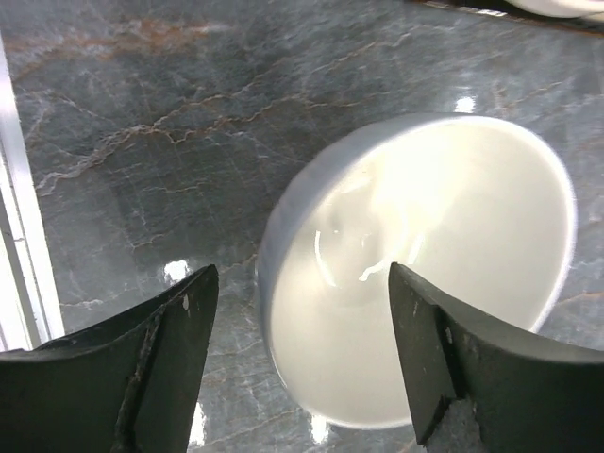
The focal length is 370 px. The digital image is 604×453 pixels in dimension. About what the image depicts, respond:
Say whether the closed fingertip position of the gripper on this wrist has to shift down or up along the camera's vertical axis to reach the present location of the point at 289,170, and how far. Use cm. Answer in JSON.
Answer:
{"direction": "up", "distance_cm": 4.4}

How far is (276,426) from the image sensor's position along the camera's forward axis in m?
0.217

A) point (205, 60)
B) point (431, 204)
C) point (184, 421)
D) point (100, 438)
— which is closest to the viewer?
point (100, 438)

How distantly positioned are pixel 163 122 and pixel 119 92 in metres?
0.017

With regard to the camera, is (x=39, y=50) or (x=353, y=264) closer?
(x=39, y=50)

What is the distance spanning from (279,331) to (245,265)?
0.065m

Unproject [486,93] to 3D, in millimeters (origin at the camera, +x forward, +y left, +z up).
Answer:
(177, -86, 65)

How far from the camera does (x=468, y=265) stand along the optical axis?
0.541 feet

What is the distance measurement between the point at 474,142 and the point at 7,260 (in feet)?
0.583

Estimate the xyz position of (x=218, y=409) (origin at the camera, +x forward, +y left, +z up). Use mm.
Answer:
(198, 48, -98)

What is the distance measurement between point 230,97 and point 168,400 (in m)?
0.106

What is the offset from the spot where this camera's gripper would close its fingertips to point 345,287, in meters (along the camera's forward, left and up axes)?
(0.029, -0.020, -0.010)

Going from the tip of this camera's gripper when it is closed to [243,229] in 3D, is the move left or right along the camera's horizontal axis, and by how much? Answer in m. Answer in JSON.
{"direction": "left", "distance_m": 0.027}

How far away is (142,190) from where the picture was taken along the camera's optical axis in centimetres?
14.5

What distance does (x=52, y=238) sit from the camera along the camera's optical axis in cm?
14.1

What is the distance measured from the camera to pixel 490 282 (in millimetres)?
159

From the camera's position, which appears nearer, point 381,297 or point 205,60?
point 205,60

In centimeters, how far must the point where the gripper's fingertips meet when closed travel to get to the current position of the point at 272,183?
4.2

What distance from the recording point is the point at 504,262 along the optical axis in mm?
154

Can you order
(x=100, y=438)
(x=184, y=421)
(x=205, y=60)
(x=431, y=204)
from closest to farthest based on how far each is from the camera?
(x=100, y=438), (x=184, y=421), (x=205, y=60), (x=431, y=204)

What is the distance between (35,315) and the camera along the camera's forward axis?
15.1 centimetres

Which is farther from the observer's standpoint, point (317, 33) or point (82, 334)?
point (317, 33)

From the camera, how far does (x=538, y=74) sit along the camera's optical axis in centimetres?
18.2

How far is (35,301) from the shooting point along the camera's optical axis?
0.487 feet

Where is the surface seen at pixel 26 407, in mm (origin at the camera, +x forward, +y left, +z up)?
(52, 40, -26)

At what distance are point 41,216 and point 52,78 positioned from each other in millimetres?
50

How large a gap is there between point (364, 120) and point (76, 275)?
137mm
